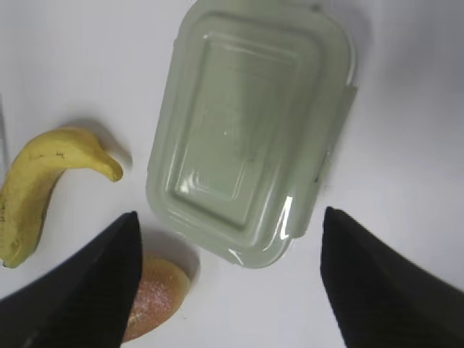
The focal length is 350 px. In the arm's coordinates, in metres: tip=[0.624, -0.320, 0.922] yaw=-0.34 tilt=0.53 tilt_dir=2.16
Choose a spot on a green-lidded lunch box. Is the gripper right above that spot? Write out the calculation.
Green-lidded lunch box: pixel (259, 93)
Going straight down, the gripper lands at: (284, 195)
Offset right in the image ≈ -0.013 m
Offset up in the image ≈ 0.052 m
Image right, in the arm's axes = (cos(yaw), sin(yaw)) = (cos(-0.34), sin(-0.34)) = (0.943, -0.333)
Image up, in the arm's axes = (-sin(yaw), cos(yaw)) = (0.333, 0.943)
Move = offset right × image right + offset up × image up = -0.013 × (0.943, -0.333) + 0.052 × (0.333, 0.943) = (0.005, 0.053) m
Goal = tip + move = (0.624, -0.320) + (0.005, 0.053) = (0.629, -0.267) m
Length of the move = √(0.005² + 0.053²) = 0.053 m
Lined up (within 0.02 m)? 0.053 ≥ 0.02, so no
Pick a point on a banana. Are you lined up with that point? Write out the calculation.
Banana: pixel (67, 148)
Going straight down, the gripper lands at: (284, 195)
Offset right in the image ≈ -0.190 m
Offset up in the image ≈ 0.016 m
Image right, in the arm's axes = (cos(yaw), sin(yaw)) = (cos(-0.34), sin(-0.34)) = (0.943, -0.333)
Image up, in the arm's axes = (-sin(yaw), cos(yaw)) = (0.333, 0.943)
Move = offset right × image right + offset up × image up = -0.190 × (0.943, -0.333) + 0.016 × (0.333, 0.943) = (-0.174, 0.078) m
Goal = tip + move = (0.624, -0.320) + (-0.174, 0.078) = (0.450, -0.242) m
Length of the move = √((-0.174)² + 0.078²) = 0.191 m
Lined up (within 0.02 m)? 0.191 ≥ 0.02, so no
